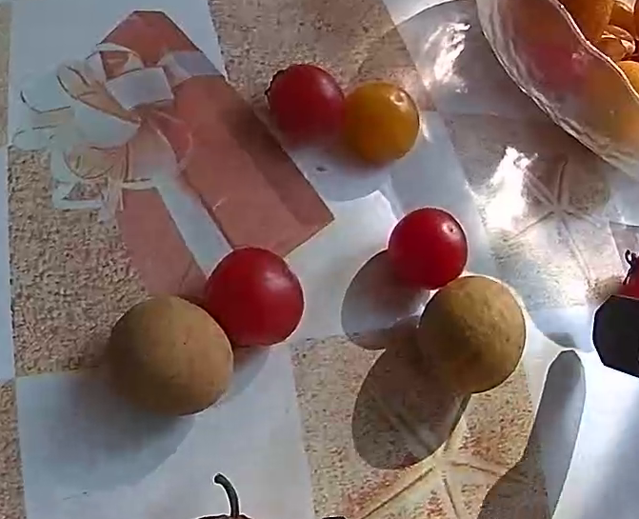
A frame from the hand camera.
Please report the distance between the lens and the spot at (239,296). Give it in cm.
12.1 centimeters.

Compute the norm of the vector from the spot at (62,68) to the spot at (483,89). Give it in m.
0.134 meters.

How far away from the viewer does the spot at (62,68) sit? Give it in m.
0.157 meters.

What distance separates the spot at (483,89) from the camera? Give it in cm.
19.1 centimeters.

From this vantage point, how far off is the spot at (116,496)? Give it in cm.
11.2 centimeters.

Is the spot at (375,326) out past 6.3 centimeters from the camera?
Yes.

